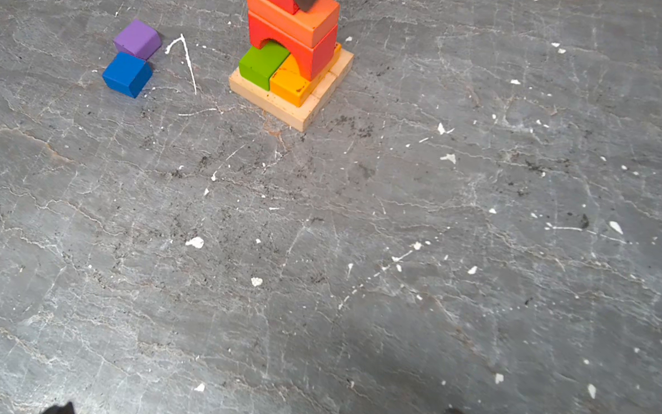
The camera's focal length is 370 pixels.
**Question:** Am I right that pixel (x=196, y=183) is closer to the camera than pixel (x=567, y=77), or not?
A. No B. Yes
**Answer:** B

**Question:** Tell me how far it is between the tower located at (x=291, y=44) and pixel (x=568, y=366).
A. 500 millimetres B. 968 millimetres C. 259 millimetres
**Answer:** C

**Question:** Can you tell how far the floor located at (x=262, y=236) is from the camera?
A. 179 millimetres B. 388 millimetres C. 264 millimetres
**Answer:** C

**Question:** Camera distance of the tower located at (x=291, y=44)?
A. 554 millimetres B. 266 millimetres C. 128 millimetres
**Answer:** B

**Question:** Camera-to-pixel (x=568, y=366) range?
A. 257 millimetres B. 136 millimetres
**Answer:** A

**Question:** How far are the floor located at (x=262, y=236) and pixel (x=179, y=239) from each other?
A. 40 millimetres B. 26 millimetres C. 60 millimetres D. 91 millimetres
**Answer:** C

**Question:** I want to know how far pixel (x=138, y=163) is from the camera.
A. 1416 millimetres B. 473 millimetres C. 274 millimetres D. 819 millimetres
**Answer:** C

